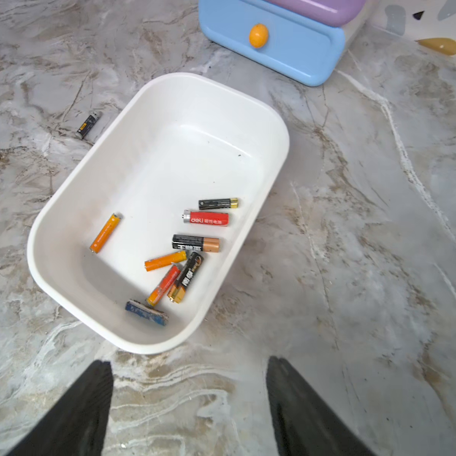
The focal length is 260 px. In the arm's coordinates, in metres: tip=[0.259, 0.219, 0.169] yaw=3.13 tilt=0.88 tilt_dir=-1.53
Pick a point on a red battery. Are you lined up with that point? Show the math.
Red battery: at (192, 217)
Going straight down, the gripper lands at: (202, 358)
Error right in the picture ≈ -0.009 m
Error up in the picture ≈ 0.128 m
Picture right, in the arm's axes = (cos(yaw), sin(yaw)) = (cos(3.13), sin(3.13)) = (-1.000, 0.012)
Picture up, in the arm's axes = (-sin(yaw), cos(yaw)) = (-0.012, -1.000)
Move = error right × picture right + error up × picture up = -0.009 × (-1.000, 0.012) + 0.128 × (-0.012, -1.000) = (0.007, -0.128) m
Target = tip + move = (0.259, 0.219) + (0.007, -0.128) = (0.266, 0.091) m
Length of the move = √(0.007² + (-0.128)²) = 0.128 m
Lined up (within 0.02 m)? 0.128 ≥ 0.02, so no
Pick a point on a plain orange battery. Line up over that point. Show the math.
Plain orange battery: at (171, 276)
Going straight down, the gripper lands at: (202, 358)
Error right in the picture ≈ -0.029 m
Error up in the picture ≈ 0.069 m
Picture right, in the arm's axes = (cos(yaw), sin(yaw)) = (cos(3.13), sin(3.13)) = (-1.000, 0.012)
Picture up, in the arm's axes = (-sin(yaw), cos(yaw)) = (-0.012, -1.000)
Move = error right × picture right + error up × picture up = -0.029 × (-1.000, 0.012) + 0.069 × (-0.012, -1.000) = (0.028, -0.069) m
Target = tip + move = (0.259, 0.219) + (0.028, -0.069) = (0.287, 0.150) m
Length of the move = √(0.028² + (-0.069)²) = 0.074 m
Lined up before the move (within 0.02 m)? 0.074 ≥ 0.02, so no
